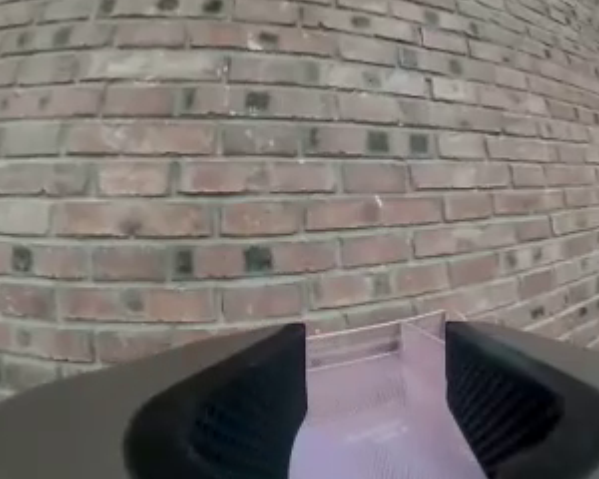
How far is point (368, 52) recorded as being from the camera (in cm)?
46.1

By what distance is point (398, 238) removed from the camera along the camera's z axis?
473mm

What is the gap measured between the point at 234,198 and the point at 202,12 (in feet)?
1.04

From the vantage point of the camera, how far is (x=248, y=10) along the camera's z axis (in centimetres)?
43.5

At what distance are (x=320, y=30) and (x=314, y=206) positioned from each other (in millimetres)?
311

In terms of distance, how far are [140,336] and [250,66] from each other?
42.8 cm

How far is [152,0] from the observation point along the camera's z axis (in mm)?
415

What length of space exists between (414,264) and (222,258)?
0.30 m

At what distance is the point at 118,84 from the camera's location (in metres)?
0.42

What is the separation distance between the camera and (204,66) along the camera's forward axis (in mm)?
431

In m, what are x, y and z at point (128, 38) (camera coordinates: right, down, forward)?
(-0.296, -0.300, 0.414)

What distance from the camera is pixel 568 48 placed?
1.757 ft

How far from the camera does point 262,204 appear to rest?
0.45 metres

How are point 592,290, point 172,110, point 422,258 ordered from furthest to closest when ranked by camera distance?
point 592,290, point 422,258, point 172,110

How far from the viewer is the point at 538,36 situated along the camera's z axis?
51.7 centimetres

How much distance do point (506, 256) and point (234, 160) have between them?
52.0 cm

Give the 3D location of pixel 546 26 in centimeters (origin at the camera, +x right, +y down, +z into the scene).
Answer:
(67.4, -59.3, 52.3)

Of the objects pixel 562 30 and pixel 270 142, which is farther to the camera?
pixel 562 30

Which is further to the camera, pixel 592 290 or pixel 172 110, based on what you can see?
pixel 592 290

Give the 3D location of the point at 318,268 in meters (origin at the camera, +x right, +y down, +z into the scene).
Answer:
(0.027, 0.043, 0.458)

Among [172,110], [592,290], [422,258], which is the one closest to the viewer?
[172,110]

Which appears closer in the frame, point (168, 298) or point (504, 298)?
point (168, 298)

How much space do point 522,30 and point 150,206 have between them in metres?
0.91
